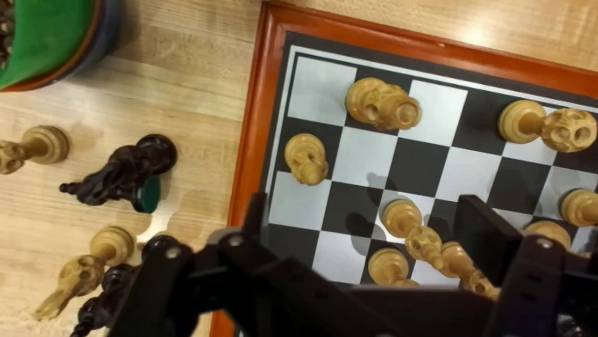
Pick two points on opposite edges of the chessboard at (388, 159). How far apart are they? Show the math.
Actual size ~ 24.5 cm
Edges: (243, 133), (565, 192)
Apparent size = sqrt((565 - 243)**2 + (192 - 133)**2) = 327 px
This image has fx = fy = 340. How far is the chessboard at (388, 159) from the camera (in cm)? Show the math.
Depth = focal length * actual size / apparent size = 340 * 24.5 / 327 = 25.5 cm
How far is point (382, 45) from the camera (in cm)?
23.3
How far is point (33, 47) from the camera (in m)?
0.161
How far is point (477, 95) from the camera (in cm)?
24.0
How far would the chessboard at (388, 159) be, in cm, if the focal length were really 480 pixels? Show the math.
Depth = focal length * actual size / apparent size = 480 * 24.5 / 327 = 36.0 cm
